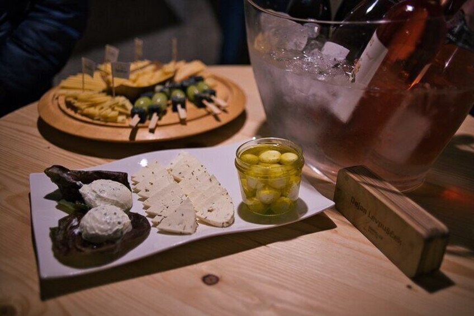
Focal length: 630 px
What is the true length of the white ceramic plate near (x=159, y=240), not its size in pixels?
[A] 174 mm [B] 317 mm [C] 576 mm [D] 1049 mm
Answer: [B]
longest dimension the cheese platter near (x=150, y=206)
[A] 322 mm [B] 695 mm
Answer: [A]
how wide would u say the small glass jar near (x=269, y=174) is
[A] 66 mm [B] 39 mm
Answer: [A]
